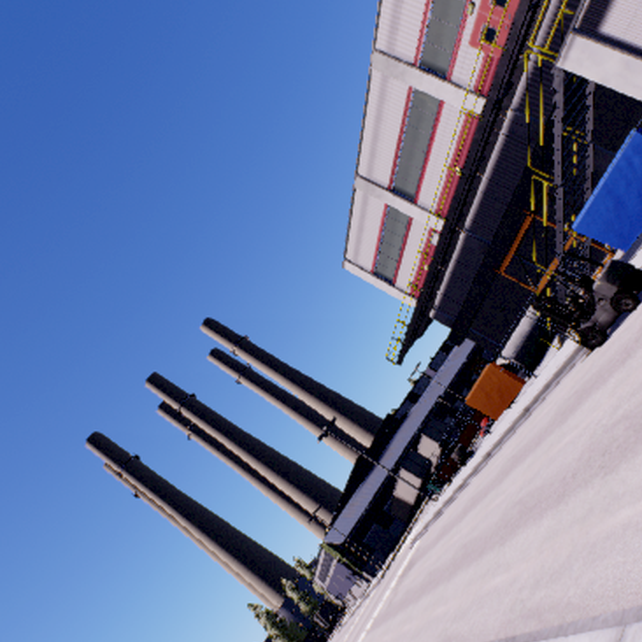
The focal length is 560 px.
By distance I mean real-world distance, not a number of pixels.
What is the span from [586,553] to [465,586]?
7.28m

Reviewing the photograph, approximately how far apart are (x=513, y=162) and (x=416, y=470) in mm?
40415

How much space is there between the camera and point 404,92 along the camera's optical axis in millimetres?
29803

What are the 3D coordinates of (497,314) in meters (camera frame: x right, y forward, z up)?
(11.61, 36.82, 0.31)

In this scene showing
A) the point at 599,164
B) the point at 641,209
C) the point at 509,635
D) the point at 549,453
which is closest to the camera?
the point at 509,635

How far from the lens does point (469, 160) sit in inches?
1035

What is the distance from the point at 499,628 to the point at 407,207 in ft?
93.4

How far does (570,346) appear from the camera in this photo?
20.3 meters

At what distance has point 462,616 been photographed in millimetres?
12157

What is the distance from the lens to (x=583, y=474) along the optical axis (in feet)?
32.5

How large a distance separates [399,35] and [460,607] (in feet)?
83.2

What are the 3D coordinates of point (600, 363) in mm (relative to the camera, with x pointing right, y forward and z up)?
(7312, 14574, -1154)

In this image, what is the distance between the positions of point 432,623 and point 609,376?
27.1 ft

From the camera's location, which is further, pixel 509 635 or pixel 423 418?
pixel 423 418

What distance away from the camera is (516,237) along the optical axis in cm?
2930

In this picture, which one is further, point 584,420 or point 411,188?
point 411,188

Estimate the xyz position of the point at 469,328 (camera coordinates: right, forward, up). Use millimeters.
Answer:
(10311, 38796, -643)

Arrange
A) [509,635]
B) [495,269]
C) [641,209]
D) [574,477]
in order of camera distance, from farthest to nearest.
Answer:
1. [495,269]
2. [641,209]
3. [574,477]
4. [509,635]

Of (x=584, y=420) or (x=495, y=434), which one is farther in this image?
(x=495, y=434)

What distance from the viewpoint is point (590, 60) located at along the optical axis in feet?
51.9

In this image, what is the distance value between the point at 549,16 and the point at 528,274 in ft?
44.7

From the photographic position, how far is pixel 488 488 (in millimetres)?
20749

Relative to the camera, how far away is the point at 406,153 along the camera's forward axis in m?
32.6
